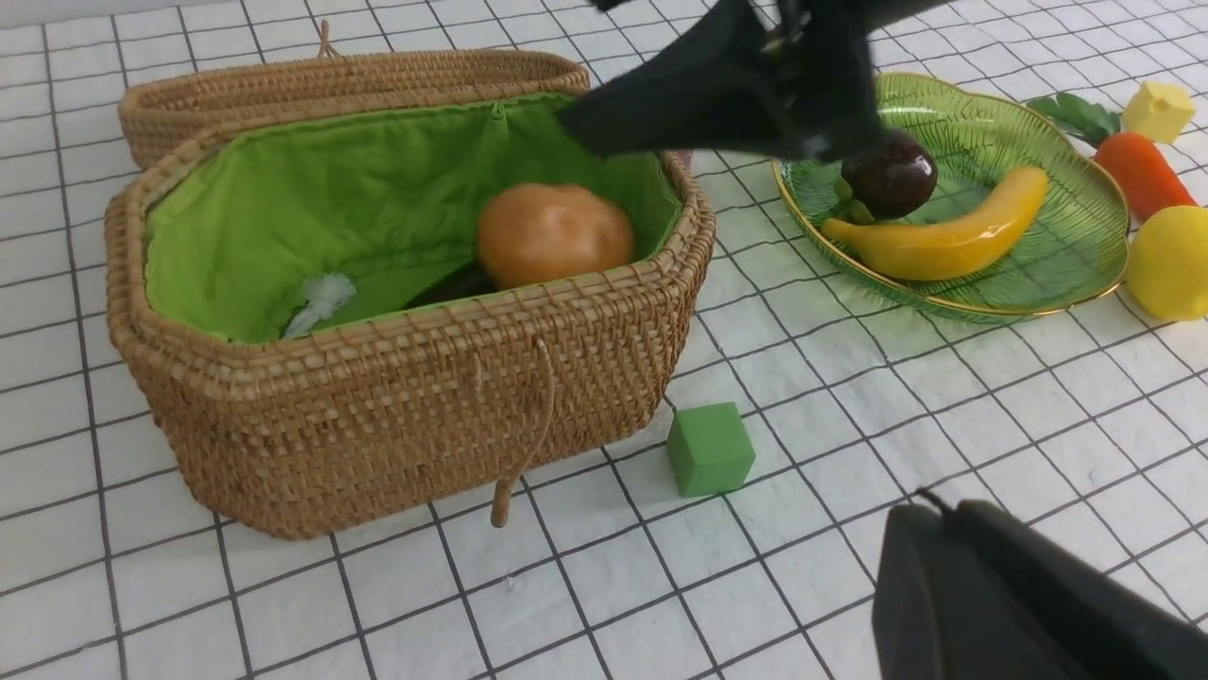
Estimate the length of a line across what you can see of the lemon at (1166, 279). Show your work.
Actual size ~ 7.3 cm
Opposite edges: (1166, 208), (1166, 320)
Apparent size = 320 - 208 = 112 px
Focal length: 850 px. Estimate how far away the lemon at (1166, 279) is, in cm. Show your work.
Depth = focal length * actual size / apparent size = 850 * 7.3 / 112 = 55.4 cm
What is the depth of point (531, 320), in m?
0.362
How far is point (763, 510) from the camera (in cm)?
46.2
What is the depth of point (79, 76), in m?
0.629
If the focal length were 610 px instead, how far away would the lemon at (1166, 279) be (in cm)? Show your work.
Depth = focal length * actual size / apparent size = 610 * 7.3 / 112 = 39.8 cm
